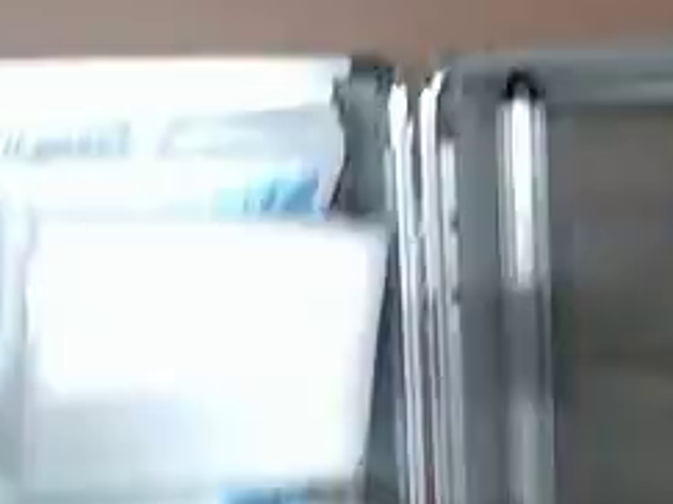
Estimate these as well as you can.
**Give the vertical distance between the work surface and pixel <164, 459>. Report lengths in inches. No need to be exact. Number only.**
4

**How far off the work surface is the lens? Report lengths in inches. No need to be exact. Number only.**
15

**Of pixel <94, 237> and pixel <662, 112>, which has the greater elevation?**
pixel <662, 112>

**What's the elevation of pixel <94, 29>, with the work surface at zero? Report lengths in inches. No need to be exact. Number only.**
0

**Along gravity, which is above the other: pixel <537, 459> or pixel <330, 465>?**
pixel <537, 459>

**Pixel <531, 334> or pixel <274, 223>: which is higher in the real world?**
pixel <531, 334>

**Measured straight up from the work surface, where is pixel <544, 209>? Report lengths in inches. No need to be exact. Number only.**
5

